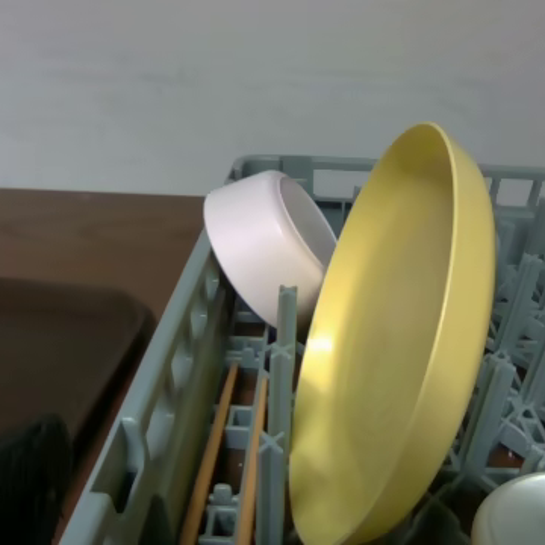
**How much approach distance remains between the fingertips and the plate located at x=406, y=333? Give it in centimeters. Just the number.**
13.7

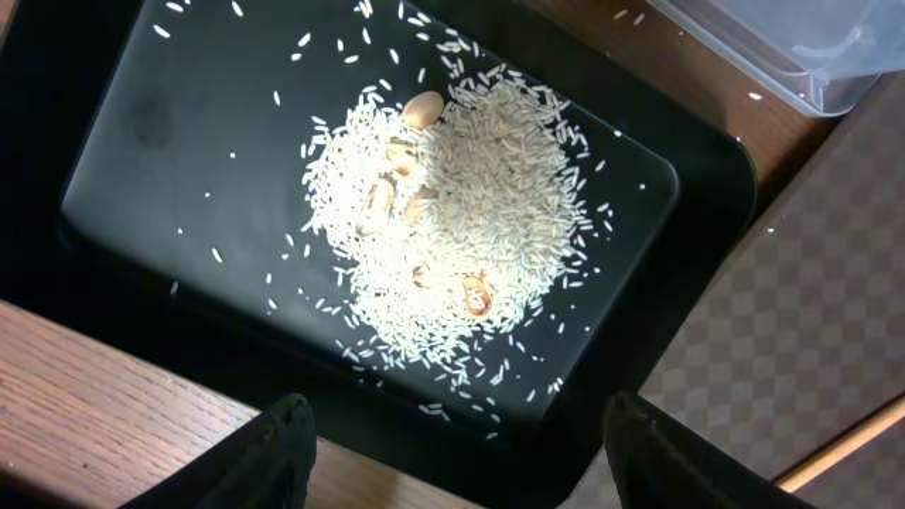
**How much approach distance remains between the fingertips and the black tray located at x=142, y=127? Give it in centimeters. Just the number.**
13.0

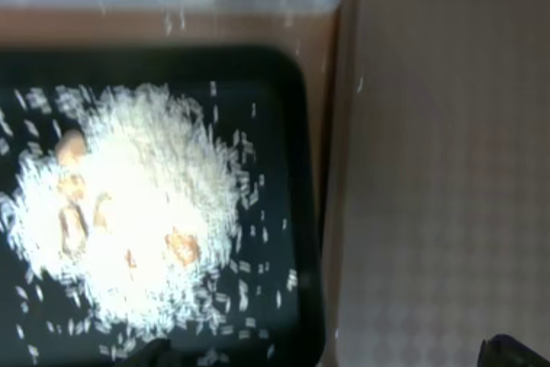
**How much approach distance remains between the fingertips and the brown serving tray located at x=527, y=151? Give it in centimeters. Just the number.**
23.4

